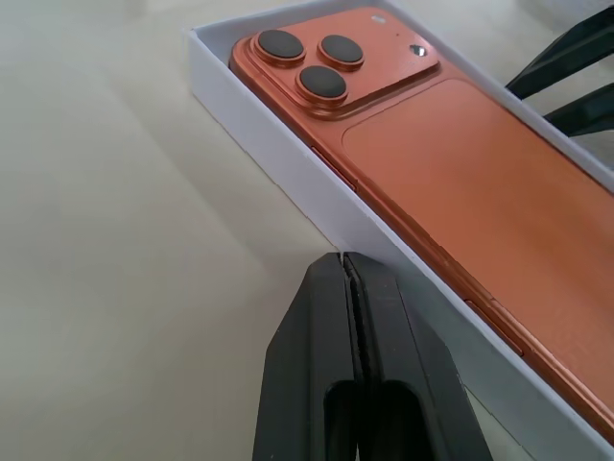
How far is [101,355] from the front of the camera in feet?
0.262

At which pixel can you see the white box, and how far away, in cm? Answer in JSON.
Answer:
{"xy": [289, 158], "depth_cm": 10.3}

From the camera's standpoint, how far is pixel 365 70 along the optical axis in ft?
0.393

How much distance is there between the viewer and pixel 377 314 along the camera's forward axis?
65 millimetres

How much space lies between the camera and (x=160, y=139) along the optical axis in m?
0.116

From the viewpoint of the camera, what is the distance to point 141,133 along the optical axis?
0.115 metres

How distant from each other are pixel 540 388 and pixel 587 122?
0.127 meters

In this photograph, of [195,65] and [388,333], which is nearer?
[388,333]

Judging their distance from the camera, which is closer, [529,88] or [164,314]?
[164,314]

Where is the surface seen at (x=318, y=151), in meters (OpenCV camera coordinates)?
(0.003, -0.021, 0.100)

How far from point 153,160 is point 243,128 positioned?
0.092 ft

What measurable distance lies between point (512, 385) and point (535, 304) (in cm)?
2.0

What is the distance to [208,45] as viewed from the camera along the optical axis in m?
0.114

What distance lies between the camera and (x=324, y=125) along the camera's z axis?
0.337ft

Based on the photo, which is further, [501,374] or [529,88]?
[529,88]

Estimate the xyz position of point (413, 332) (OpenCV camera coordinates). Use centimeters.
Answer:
(1.8, 1.7, 6.4)

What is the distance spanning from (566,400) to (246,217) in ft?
0.284

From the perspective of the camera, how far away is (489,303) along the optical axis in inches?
3.36
